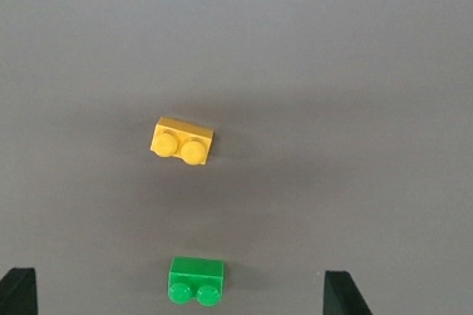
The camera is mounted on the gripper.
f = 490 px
> How big is the gap between the gripper tips and the green brick? Roughly is fine. Don't use digits.
Forty-two centimetres.
> I want to know the distance between the gripper fingertips and the small orange-yellow two-stud plastic block. Roughly is fine. Don't use digits.
Thirty-six centimetres.
